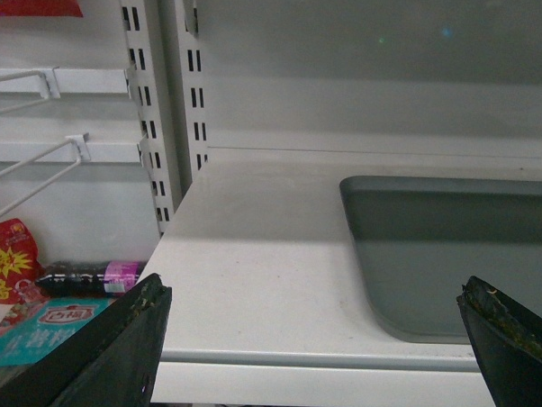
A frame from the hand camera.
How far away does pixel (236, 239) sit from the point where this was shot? Approximately 0.376 m.
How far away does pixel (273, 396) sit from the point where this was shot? Approximately 0.247 m.
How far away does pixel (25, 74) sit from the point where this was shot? Approximately 0.454 m.
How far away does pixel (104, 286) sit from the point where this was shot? Approximately 0.609 m.
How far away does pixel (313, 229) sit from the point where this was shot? Approximately 0.393 m.
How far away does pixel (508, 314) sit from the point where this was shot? Approximately 0.079 m.
